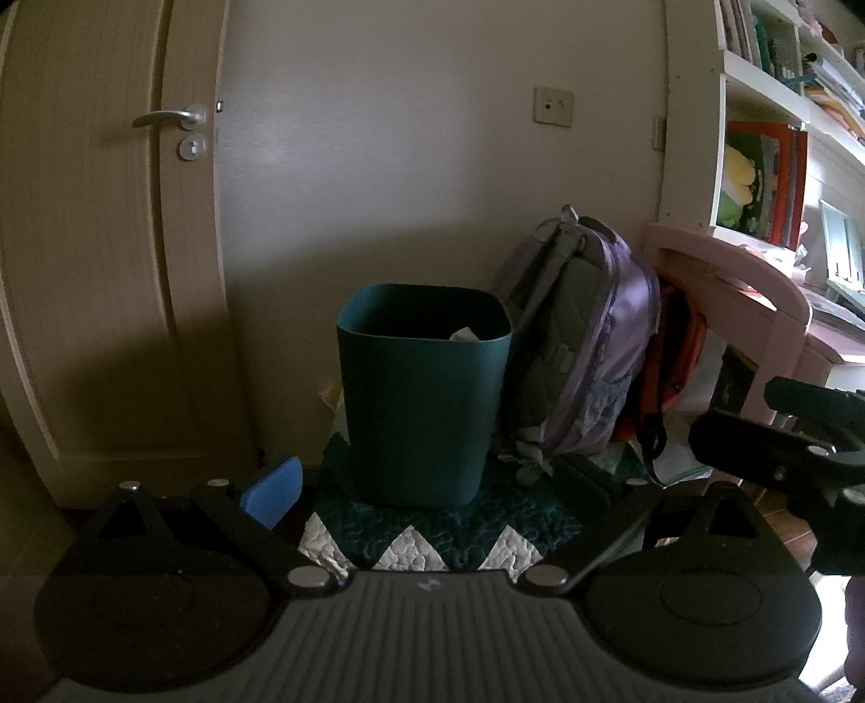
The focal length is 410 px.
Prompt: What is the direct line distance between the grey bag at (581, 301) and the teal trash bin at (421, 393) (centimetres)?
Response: about 29.2 centimeters

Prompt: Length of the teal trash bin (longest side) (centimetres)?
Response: about 34.2 centimeters

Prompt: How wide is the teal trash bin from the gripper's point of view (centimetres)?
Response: about 19.5 centimeters

